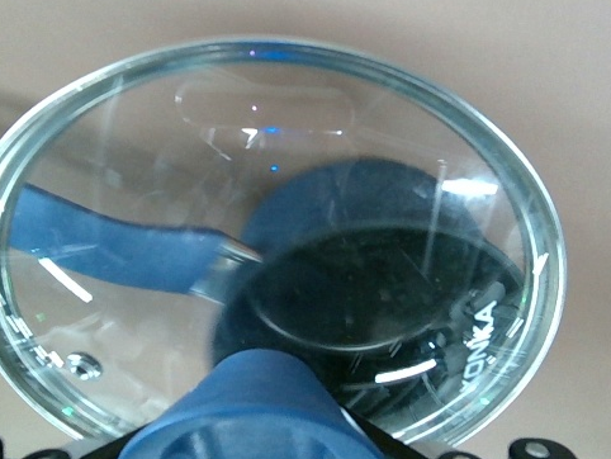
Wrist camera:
Input: How far does the surface at (80, 407) lie from the point of view of this shot? Reply in plain English.
Output: The range from the camera to the surface at (80, 407) is 195 millimeters.
Input: Can you tell how far the surface at (522, 62) is from the camera? Reply in plain English.
Output: The surface at (522, 62) appears at a camera distance of 272 millimeters.
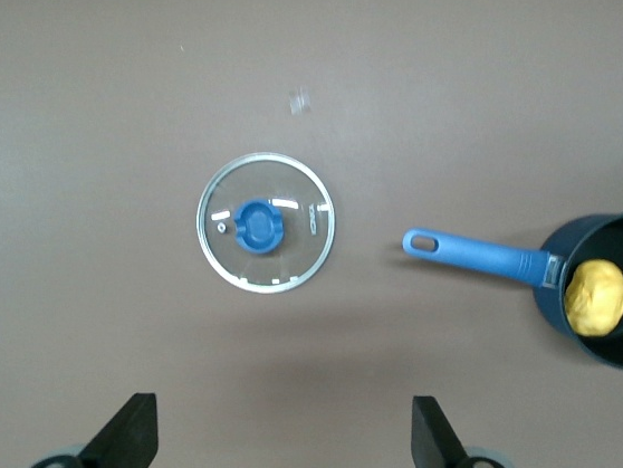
Input: How far does the surface at (21, 235) lie from the point of view of this shot? Reply in plain English.
Output: The range from the camera to the surface at (21, 235) is 566 millimeters.
Input: Can you tell how far the surface at (136, 0) is from the camera? Reply in plain English.
Output: The surface at (136, 0) appears at a camera distance of 533 millimeters.
